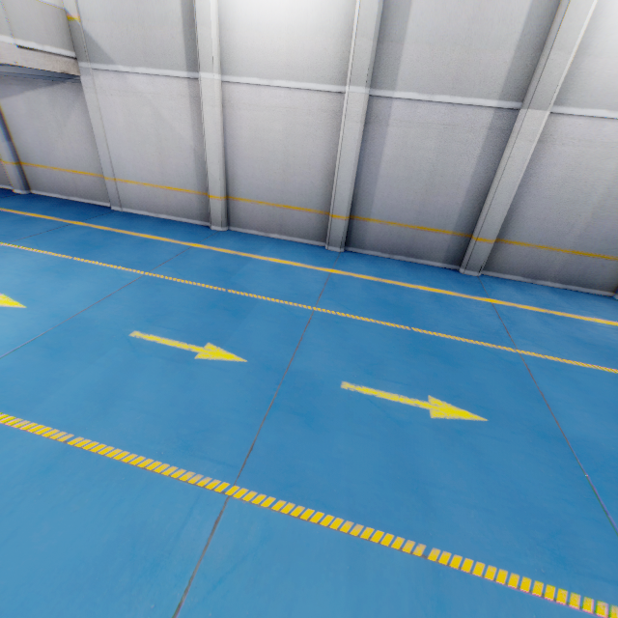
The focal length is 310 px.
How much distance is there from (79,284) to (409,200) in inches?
323

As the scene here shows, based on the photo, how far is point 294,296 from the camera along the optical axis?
685 cm

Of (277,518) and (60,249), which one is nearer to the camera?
(277,518)

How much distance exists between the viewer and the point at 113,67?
862 cm

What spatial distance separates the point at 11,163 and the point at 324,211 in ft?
37.5

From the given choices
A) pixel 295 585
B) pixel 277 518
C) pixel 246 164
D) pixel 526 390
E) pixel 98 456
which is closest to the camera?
pixel 295 585

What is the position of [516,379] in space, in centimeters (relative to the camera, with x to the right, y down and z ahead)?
(347, 119, 518)

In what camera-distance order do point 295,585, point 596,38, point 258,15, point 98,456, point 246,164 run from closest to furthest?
point 295,585, point 98,456, point 596,38, point 258,15, point 246,164

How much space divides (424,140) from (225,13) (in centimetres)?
570

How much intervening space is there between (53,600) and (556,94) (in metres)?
10.9

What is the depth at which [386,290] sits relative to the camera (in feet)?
24.8

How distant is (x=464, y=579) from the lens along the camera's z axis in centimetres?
279

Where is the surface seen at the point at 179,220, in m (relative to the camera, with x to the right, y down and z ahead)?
(-4.42, -3.01, 10.52)

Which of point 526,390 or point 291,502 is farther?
point 526,390

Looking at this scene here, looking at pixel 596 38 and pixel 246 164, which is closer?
pixel 596 38

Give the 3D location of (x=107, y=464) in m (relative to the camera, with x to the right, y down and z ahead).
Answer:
(-2.19, 1.69, 3.36)

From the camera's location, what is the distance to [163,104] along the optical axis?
8797mm

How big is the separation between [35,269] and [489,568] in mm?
9239

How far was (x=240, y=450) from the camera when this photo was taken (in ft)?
12.0

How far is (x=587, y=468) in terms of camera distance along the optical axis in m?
3.87

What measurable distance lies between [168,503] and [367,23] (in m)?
9.34

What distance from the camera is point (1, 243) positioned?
7.75 meters

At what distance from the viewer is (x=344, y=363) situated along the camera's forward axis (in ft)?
16.8
